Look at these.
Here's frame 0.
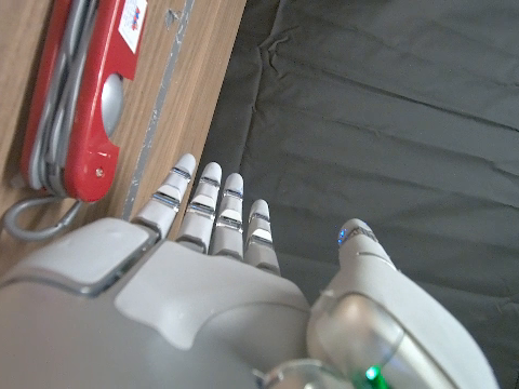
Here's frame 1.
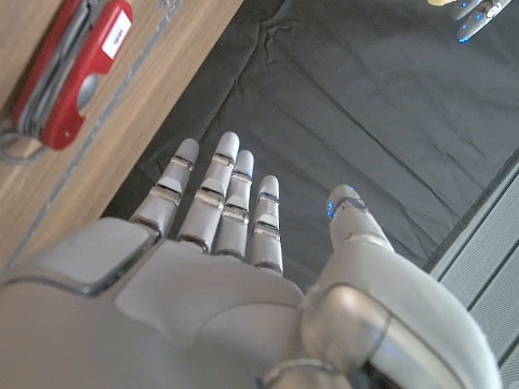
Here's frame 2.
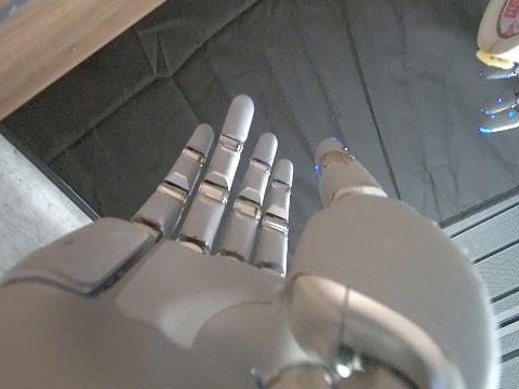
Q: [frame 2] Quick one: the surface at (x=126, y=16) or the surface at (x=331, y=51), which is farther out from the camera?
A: Probably the surface at (x=331, y=51).
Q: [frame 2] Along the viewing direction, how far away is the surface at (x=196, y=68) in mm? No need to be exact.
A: Around 540 mm.
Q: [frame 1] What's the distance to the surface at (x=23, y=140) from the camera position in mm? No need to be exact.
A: The surface at (x=23, y=140) sits about 190 mm away.
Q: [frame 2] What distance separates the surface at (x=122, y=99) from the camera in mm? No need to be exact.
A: 545 mm, roughly.
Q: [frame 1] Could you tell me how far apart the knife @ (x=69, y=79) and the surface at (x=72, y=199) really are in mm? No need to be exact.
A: The distance is about 248 mm.
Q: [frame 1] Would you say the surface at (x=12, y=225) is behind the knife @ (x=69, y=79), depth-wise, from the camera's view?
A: yes
